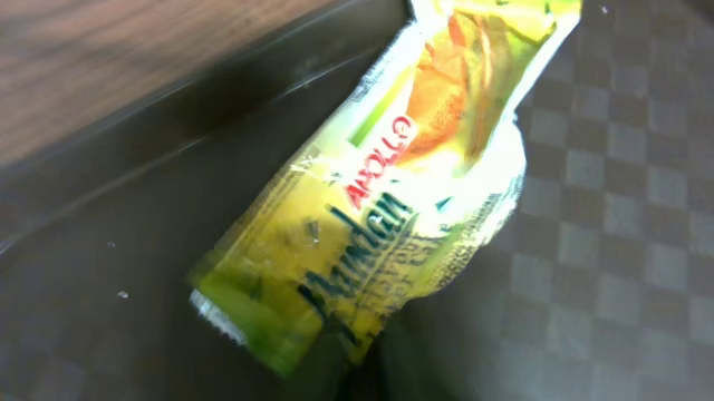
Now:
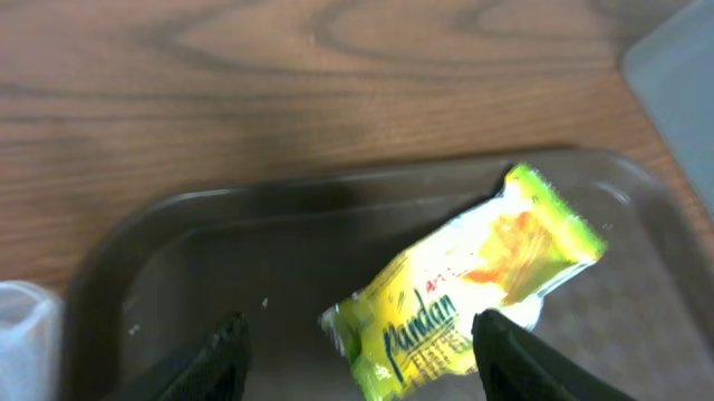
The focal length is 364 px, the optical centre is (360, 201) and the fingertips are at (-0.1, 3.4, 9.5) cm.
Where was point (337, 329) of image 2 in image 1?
[219, 313]
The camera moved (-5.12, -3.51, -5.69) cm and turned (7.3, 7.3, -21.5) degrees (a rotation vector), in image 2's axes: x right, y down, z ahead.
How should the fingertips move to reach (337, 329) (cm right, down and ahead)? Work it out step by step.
Same point in image 1: (219, 313)
Lens distortion: small
Without the rotation = (219, 313) rotated by (-7.3, -7.3, 21.5) degrees = (111, 298)
Parallax in x = 111 - 337 = -226 px
Pixels from centre = 111 - 360 = -249 px
Depth = (focal length × move right - pixels from centre × move ahead) / parallax = (364 × (-5.12) - (-249) × (-5.69)) / (-226) = (-1863.68 - 1416.81) / (-226) = -3280.49 / (-226) = 14.5 cm
Right of the camera = (x - centre x) × depth / focal length = (337 - 360) × 14.5 / 364 = -0.9 cm
Down from the camera = (y - centre y) × depth / focal length = (329 - 201) × 14.5 / 364 = 5.1 cm
Offset = (right, down, depth) - fingertips = (-0.9, 5.1, 14.5) - (-0.1, 3.4, 9.5) = (-0.8, 1.7, 5.0) cm
If I closed now, would that point be between the fingertips? no
